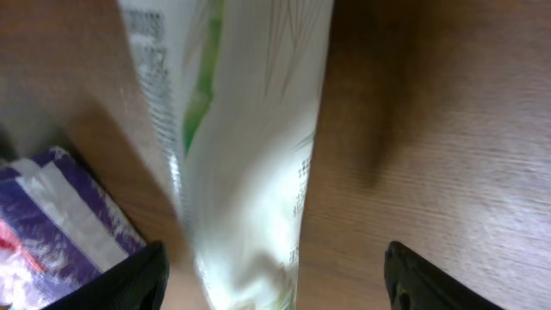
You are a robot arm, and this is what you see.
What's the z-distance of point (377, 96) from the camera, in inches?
Roughly 3.8 inches.

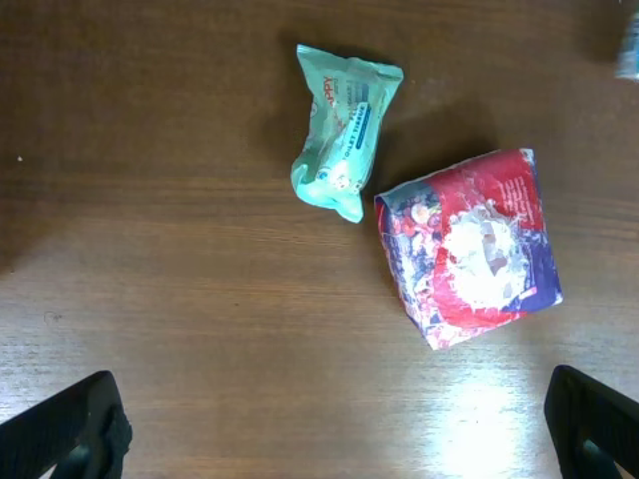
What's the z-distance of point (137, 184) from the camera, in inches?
Roughly 13.8 inches.

